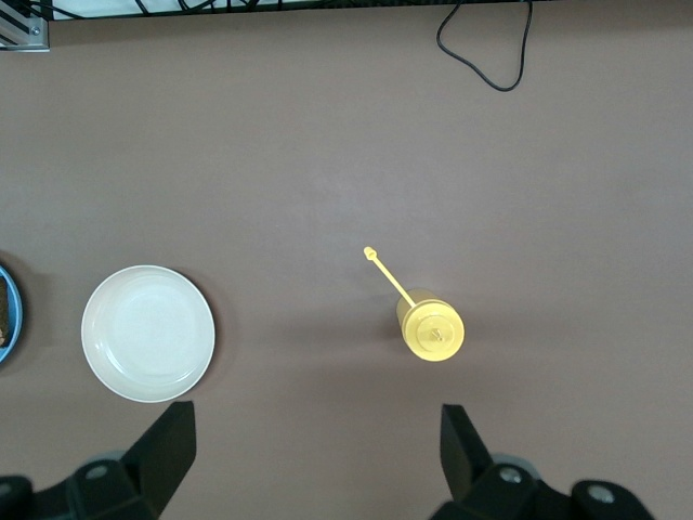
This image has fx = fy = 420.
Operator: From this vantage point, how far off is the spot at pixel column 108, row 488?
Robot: 3.9 inches
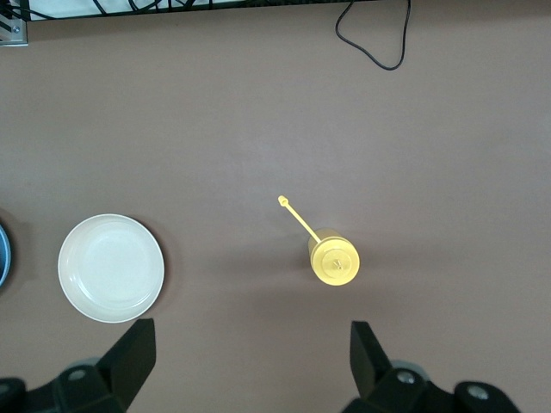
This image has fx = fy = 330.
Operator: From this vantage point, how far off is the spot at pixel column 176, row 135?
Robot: 23.9 inches
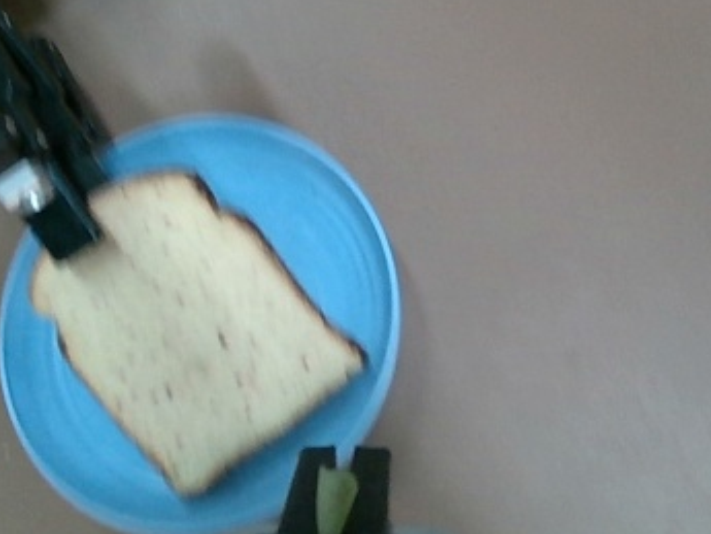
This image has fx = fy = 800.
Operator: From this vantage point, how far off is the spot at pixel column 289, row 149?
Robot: 15.5 inches
